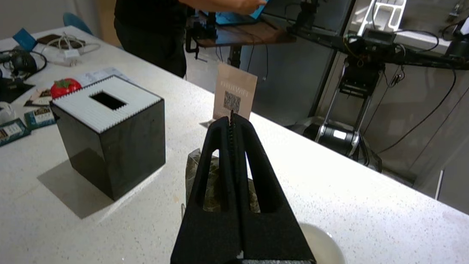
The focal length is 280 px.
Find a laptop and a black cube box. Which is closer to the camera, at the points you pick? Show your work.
Laptop: at (235, 21), depth ≈ 148.3 cm
Black cube box: at (110, 114), depth ≈ 43.8 cm
Compare the depths: 43.8 < 148.3
Closer: black cube box
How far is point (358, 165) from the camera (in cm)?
60.0
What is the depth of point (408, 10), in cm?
160.8
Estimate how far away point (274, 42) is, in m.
1.334
